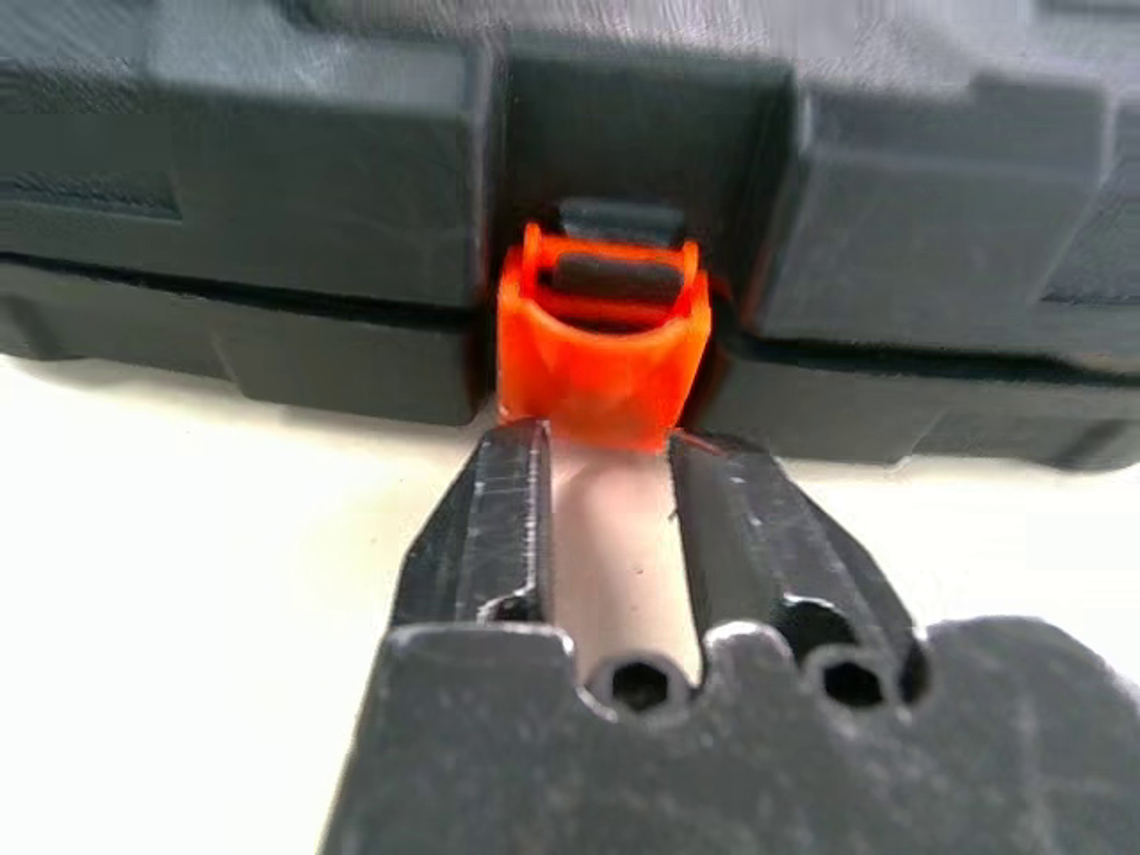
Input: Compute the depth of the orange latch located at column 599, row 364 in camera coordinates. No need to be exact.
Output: 9cm.
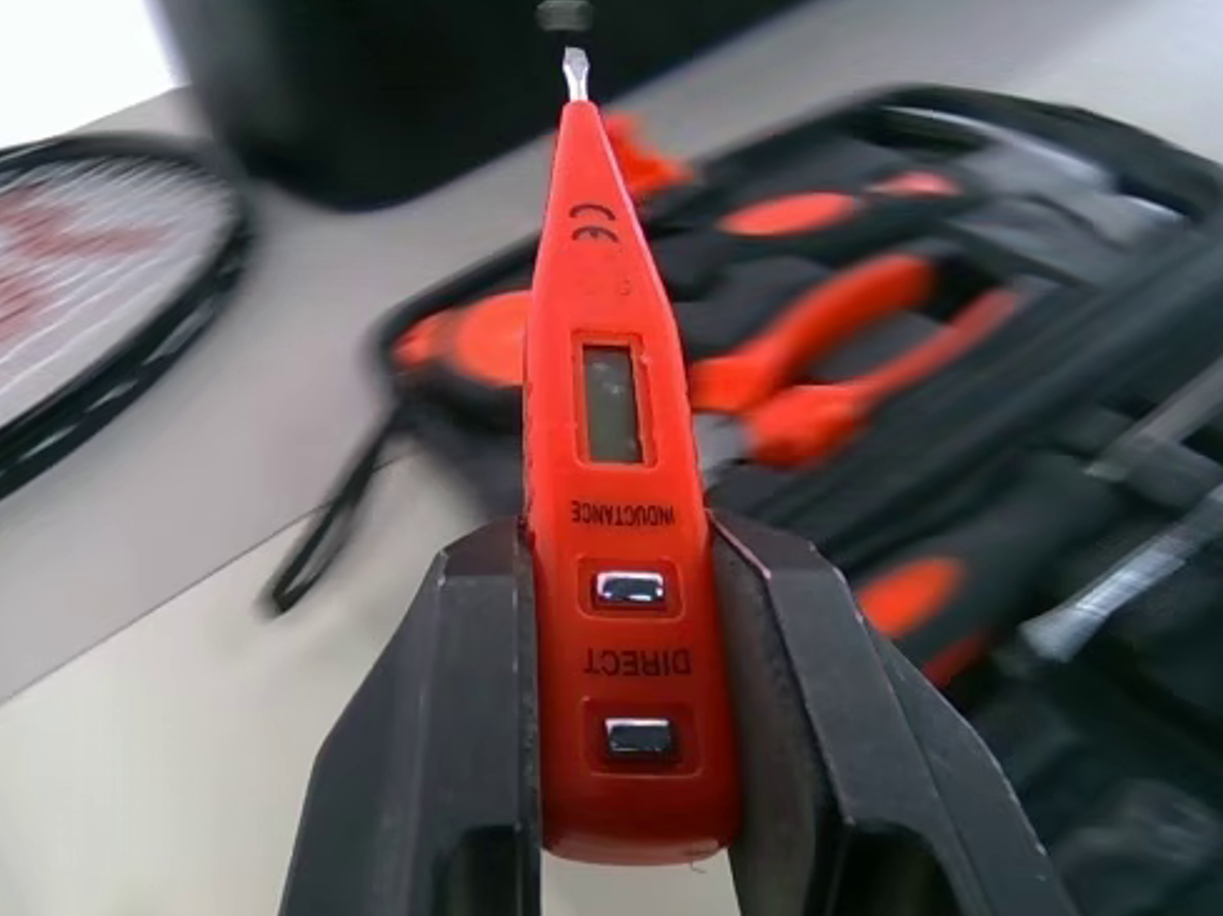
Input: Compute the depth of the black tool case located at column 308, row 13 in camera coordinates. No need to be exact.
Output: 37cm.
